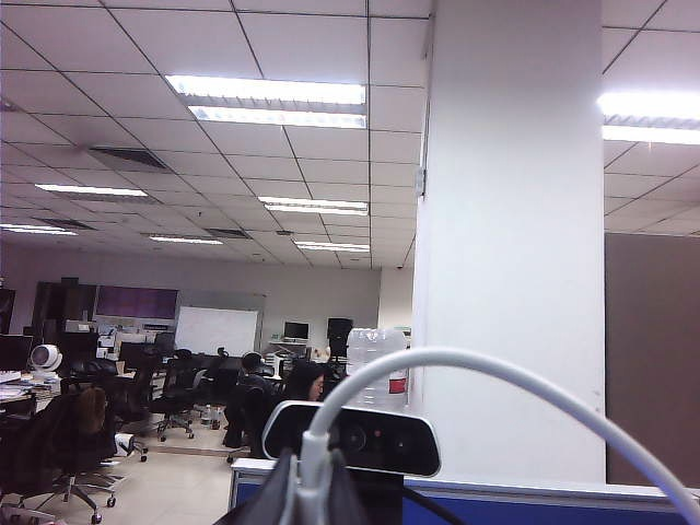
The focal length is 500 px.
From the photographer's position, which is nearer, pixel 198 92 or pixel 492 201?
pixel 492 201

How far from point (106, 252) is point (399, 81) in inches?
182.68

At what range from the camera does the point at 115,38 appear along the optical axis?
245.6 centimetres

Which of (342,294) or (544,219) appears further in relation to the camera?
(342,294)

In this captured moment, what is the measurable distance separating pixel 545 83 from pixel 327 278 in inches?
152.27

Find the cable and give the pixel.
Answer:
(496,366)

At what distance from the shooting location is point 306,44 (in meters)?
2.435

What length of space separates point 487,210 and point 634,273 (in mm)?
530

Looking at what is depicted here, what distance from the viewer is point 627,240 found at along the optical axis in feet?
5.623

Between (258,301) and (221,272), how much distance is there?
600 millimetres

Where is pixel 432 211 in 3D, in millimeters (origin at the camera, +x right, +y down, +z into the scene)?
(286, -185, 1859)

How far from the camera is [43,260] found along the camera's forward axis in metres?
5.892

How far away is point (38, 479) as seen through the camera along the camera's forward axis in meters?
2.480

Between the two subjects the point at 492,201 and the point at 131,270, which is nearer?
the point at 492,201

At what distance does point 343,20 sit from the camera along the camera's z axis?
2267 mm

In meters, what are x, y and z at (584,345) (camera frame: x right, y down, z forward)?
(0.757, 0.279, 1.657)

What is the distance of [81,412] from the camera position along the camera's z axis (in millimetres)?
2894

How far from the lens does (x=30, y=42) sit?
2.493 metres
